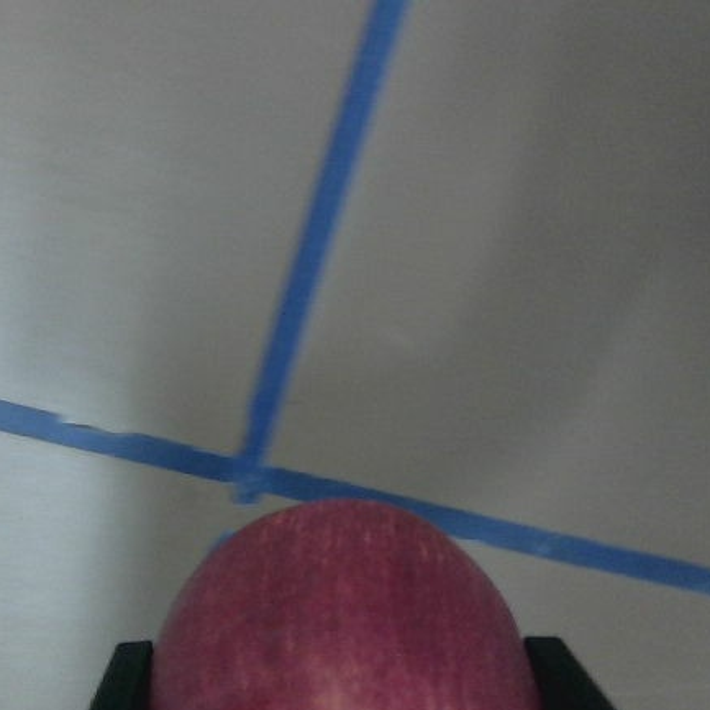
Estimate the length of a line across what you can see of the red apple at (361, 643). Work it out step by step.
True span ~ 6.7 cm
Endpoints: (156, 643), (520, 643)
Apparent span = 520 - 156 = 364 px
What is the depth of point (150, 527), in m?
0.28
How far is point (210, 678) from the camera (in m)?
0.13
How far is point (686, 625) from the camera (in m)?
0.29
